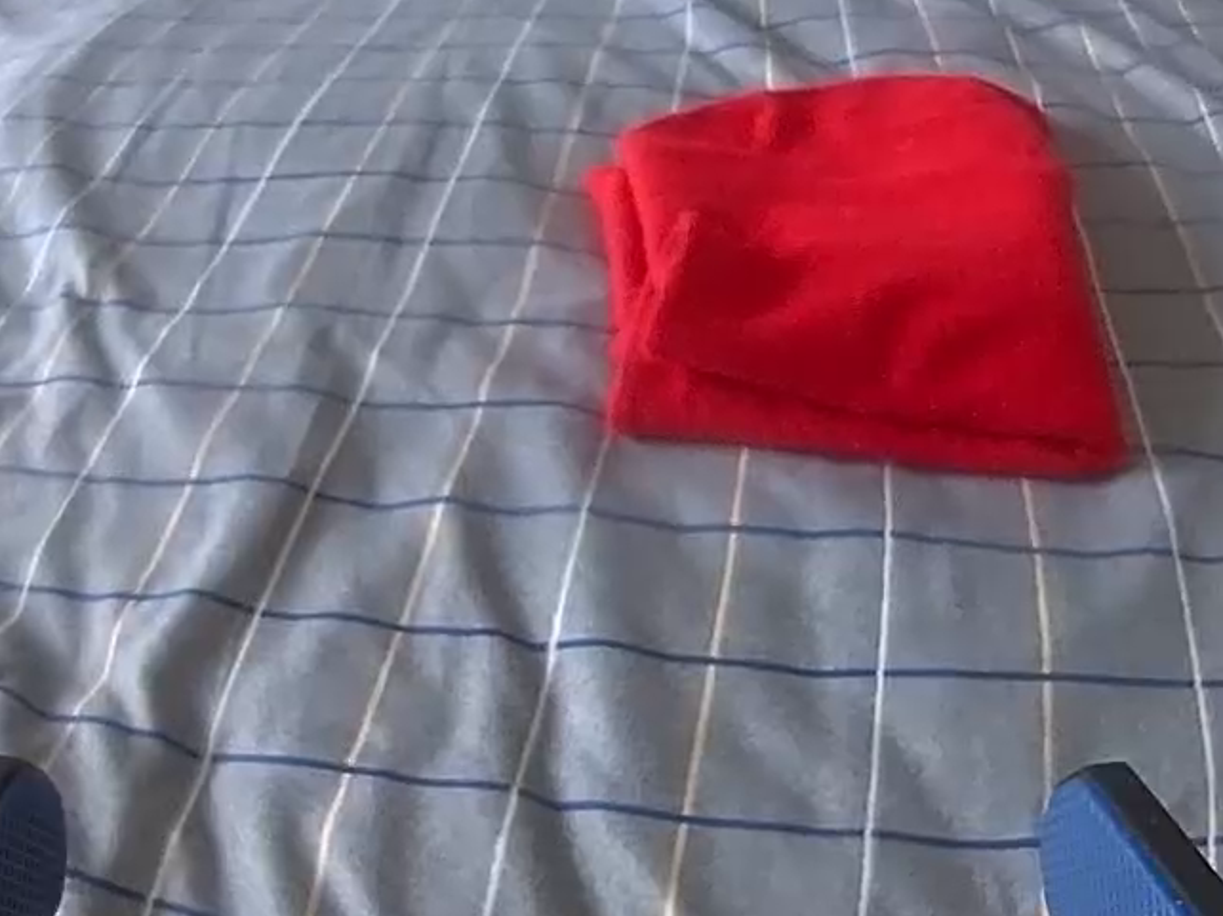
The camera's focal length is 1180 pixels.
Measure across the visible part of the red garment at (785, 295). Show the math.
Actual size ≈ 18.5 cm
Edge pixels: (605, 314), (1091, 265)
Apparent size = sqrt((1091 - 605)^2 + (314 - 265)^2) = 488 px
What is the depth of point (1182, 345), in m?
0.413
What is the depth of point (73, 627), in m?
0.364
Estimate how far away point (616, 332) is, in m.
0.439
